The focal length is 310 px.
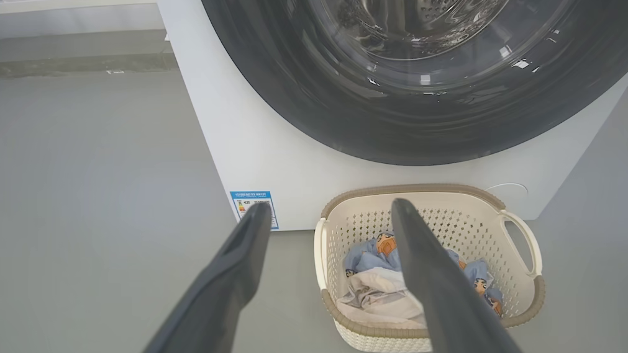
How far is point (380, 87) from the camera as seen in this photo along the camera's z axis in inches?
14.06

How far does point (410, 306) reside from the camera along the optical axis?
415 millimetres

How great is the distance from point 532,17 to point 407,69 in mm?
150

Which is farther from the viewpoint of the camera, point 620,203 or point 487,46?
point 620,203

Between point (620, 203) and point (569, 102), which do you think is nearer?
point (569, 102)

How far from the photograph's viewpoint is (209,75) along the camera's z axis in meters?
0.363

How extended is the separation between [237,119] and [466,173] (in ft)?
1.159

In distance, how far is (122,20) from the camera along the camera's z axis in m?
1.143

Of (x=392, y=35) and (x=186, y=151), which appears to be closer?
(x=392, y=35)

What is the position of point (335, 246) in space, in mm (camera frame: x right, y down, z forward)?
(35, 112, 500)

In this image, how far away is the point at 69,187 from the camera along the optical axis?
0.726 metres

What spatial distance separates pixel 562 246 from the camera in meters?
0.531

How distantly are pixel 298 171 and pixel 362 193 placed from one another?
4.23 inches

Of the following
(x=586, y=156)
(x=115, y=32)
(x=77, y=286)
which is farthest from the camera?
(x=115, y=32)

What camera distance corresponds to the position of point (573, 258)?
1.686 ft

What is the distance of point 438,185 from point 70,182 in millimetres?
798

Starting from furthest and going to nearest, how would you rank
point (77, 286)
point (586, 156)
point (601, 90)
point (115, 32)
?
point (115, 32) → point (586, 156) → point (77, 286) → point (601, 90)

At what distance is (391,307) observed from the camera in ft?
1.414

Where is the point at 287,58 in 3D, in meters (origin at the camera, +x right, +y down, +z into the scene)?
(-0.028, -0.125, 0.320)

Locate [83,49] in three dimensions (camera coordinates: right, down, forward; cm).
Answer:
(-82.2, -45.2, 110.7)

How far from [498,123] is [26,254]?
821mm

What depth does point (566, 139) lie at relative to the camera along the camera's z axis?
0.418m

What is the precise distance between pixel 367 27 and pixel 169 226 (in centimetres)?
51.9
